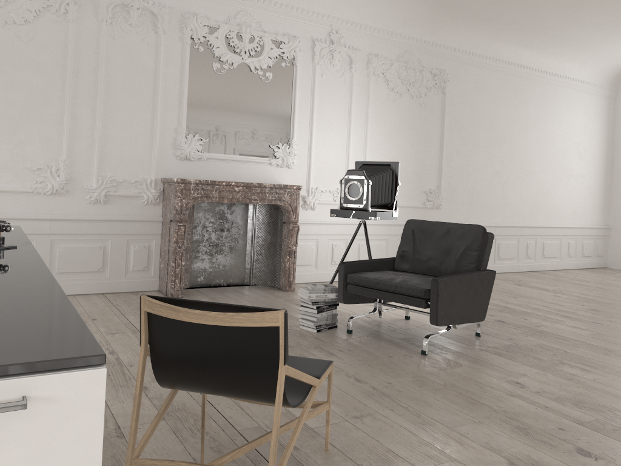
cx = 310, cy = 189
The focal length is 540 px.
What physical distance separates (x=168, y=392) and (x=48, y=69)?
3.71 meters

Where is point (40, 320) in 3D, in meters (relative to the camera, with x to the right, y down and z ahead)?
(-0.54, 0.26, 1.08)

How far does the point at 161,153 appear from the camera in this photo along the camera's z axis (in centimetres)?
589

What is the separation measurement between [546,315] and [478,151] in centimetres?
346

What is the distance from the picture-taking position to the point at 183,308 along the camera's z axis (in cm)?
184

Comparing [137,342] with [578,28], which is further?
[578,28]

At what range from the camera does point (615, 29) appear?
7.98 meters

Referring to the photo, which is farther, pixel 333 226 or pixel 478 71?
pixel 478 71

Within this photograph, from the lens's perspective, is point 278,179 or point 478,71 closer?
point 278,179

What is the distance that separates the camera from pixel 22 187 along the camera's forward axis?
5.19 m

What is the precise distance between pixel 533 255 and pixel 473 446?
7.34 metres

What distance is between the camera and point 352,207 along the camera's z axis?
520cm

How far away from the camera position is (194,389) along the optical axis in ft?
6.64

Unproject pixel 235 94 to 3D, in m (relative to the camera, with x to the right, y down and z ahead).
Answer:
(-0.88, -1.12, 6.32)

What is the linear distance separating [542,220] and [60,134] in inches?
305

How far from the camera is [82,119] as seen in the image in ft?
17.9

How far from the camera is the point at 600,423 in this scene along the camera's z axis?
2907mm

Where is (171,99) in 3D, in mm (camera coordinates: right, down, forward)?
(-1534, -1005, 5934)

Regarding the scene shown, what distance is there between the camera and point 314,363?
95.1 inches

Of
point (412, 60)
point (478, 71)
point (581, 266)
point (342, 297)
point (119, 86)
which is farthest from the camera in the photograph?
point (581, 266)

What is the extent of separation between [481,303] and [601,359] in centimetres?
96

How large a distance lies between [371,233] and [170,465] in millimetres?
5676

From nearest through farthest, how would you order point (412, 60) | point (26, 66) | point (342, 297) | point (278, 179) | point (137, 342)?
1. point (137, 342)
2. point (342, 297)
3. point (26, 66)
4. point (278, 179)
5. point (412, 60)
